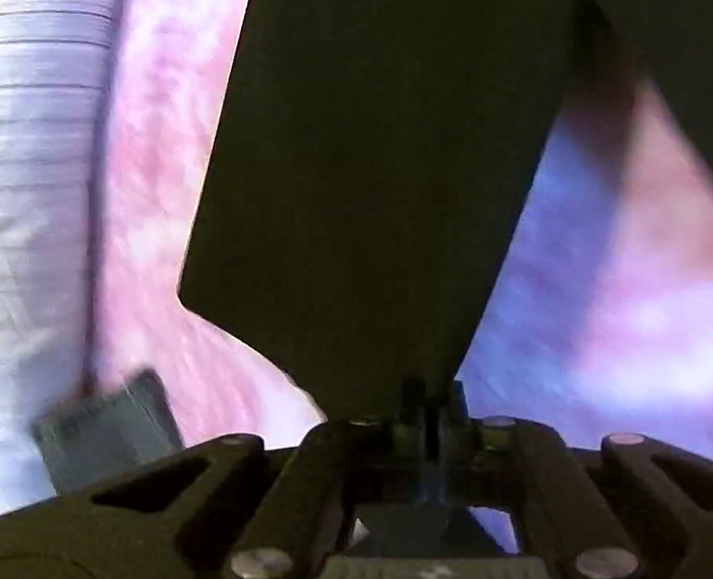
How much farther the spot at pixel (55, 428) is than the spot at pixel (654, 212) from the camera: 21.7 cm.
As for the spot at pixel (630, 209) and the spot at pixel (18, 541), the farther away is the spot at pixel (630, 209).
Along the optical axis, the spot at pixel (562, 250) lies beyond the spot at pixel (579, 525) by 9.4 cm.
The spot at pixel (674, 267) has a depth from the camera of 13.7 cm.
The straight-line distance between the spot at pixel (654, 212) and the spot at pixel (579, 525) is 10.1 cm.
